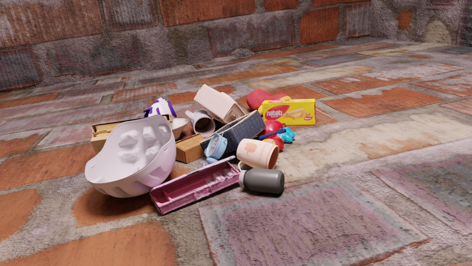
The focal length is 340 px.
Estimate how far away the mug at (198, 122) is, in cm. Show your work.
Endpoints: (196, 110), (208, 136)
Real size: about 10.8 cm
Size in pixels = sqrt((208 - 196)^2 + (136 - 110)^2) = 29 px
Depth = focal length * real size / size in pixels = 340 * 10.8 / 29 = 126.6 cm
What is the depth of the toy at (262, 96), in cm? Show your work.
Endpoints: (246, 101), (291, 98)
Real size: about 19.3 cm
Size in pixels = sqrt((291 - 246)^2 + (101 - 98)^2) = 45 px
Depth = focal length * real size / size in pixels = 340 * 19.3 / 45 = 145.8 cm
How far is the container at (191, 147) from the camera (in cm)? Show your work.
Endpoints: (193, 135), (193, 161)
Real size: about 8.4 cm
Size in pixels = 161 - 135 = 26 px
Depth = focal length * real size / size in pixels = 340 * 8.4 / 26 = 109.8 cm
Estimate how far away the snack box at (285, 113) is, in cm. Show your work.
Endpoints: (262, 112), (315, 111)
Real size: about 20.1 cm
Size in pixels = sqrt((315 - 262)^2 + (112 - 111)^2) = 53 px
Depth = focal length * real size / size in pixels = 340 * 20.1 / 53 = 128.9 cm
